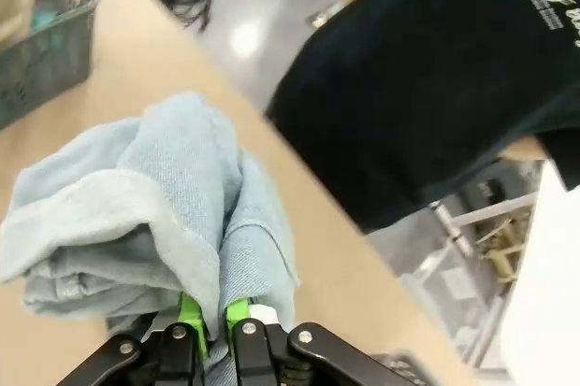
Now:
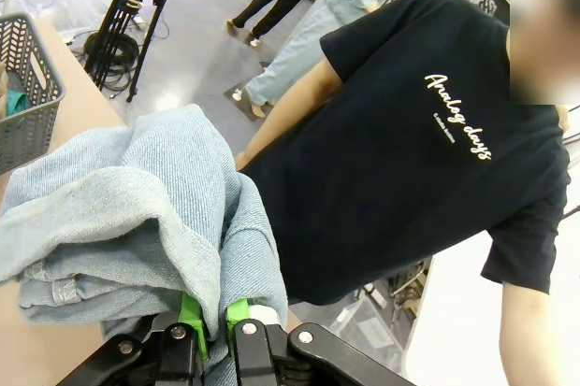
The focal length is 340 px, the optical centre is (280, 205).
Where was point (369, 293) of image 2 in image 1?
[455, 239]
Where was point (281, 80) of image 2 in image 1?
hidden
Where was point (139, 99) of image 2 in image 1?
[214, 28]
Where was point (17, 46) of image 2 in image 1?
out of view
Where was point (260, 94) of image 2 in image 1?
hidden
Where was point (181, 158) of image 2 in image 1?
moved
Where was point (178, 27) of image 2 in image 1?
out of view
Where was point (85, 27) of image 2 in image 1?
out of view
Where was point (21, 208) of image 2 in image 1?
on the gripper
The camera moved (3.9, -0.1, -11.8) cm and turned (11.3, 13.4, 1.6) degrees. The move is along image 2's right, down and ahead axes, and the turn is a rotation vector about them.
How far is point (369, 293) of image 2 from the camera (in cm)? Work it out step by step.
Same point in image 1: (455, 239)
Lens distortion: too large to triangulate
Depth ≈ 206.3 cm
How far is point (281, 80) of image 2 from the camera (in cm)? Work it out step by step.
Same point in image 1: hidden, so can't triangulate
Depth ≈ 199.2 cm
